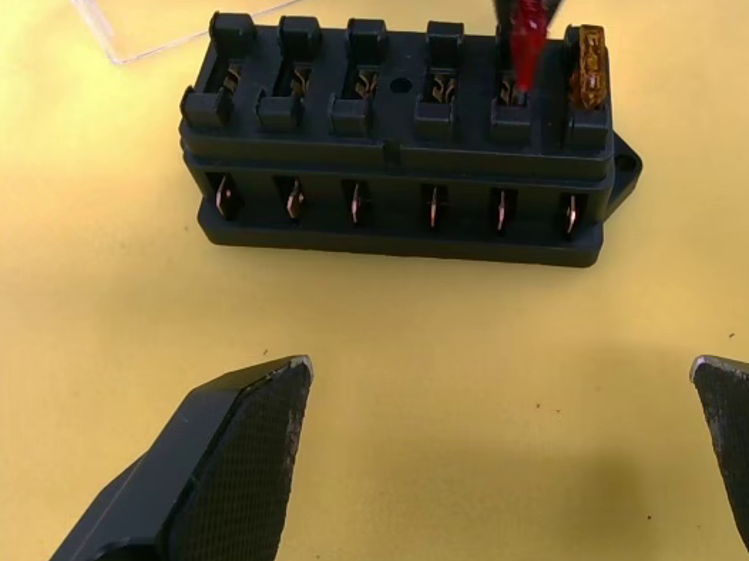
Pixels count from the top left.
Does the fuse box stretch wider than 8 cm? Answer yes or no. No
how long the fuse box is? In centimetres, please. 9.6
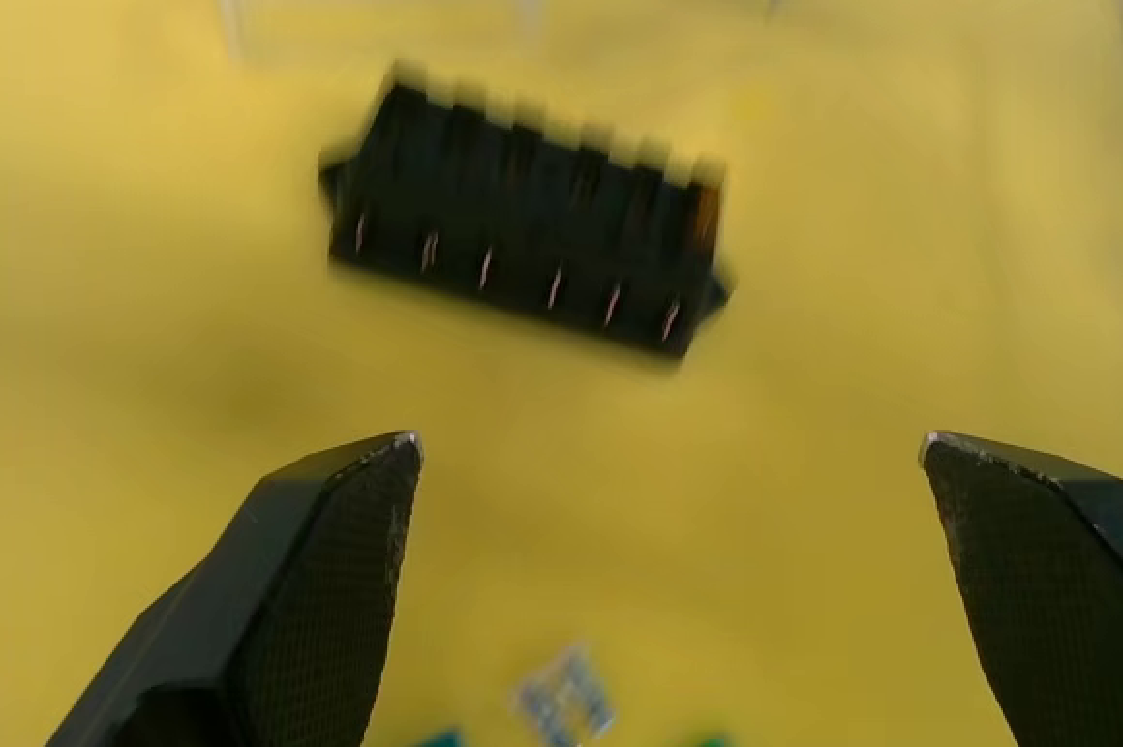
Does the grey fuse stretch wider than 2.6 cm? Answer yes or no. No
